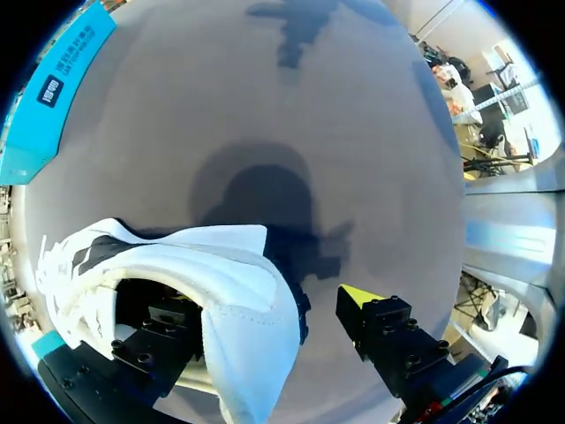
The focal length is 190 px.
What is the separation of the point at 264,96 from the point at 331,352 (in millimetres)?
265

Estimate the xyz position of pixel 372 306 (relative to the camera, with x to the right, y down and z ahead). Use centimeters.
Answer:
(4.1, 4.0, 6.9)

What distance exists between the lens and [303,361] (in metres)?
0.16

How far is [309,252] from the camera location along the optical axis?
15.2cm

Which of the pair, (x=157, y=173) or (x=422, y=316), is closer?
(x=157, y=173)

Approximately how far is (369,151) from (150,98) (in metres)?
0.23

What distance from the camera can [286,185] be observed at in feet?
0.49

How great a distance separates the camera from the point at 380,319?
0.201ft

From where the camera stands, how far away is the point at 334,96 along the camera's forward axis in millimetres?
150

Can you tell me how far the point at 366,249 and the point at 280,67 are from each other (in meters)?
0.20

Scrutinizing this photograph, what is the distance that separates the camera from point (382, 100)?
154 mm

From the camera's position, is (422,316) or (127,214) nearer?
(127,214)

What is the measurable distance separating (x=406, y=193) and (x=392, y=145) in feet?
0.17

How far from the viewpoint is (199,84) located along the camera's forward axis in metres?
0.14

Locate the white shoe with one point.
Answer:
(222, 275)

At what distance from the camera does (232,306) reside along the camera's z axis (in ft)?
0.18

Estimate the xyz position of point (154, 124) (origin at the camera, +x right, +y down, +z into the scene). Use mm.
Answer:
(-125, -90, 136)
